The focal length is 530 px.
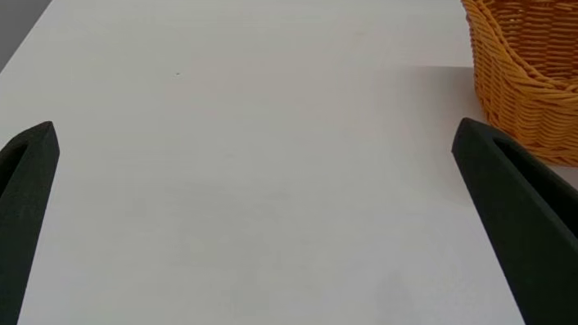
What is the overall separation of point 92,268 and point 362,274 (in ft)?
0.582

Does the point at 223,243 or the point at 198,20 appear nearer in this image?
the point at 223,243

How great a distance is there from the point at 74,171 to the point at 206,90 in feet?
0.512

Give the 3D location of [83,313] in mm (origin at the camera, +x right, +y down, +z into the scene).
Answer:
(-125, 92, 308)

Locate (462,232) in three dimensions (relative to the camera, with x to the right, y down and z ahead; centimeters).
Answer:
(12.3, 5.1, 39.8)

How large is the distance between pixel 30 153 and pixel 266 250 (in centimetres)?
27.3

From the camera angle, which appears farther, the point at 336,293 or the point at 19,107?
the point at 19,107

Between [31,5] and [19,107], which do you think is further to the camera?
[31,5]

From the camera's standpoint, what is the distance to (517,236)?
0.104 meters

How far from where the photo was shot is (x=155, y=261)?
1.126 feet

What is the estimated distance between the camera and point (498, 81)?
16.92 inches

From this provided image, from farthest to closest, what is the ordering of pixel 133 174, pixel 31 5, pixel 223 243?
pixel 31 5 → pixel 133 174 → pixel 223 243

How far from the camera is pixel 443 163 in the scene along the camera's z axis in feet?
1.498

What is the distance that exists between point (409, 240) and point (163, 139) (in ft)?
0.693

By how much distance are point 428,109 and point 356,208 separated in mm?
160

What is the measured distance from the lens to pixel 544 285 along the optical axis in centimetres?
9.5

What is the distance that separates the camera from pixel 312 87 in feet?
1.711

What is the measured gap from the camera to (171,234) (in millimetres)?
362

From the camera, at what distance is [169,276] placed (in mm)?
336

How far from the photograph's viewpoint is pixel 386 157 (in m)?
0.454

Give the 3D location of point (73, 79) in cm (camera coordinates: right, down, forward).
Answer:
(-20.9, -8.0, 48.9)

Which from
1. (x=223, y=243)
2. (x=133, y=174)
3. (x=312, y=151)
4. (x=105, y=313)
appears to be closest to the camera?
(x=105, y=313)

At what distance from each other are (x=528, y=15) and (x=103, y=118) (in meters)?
0.417
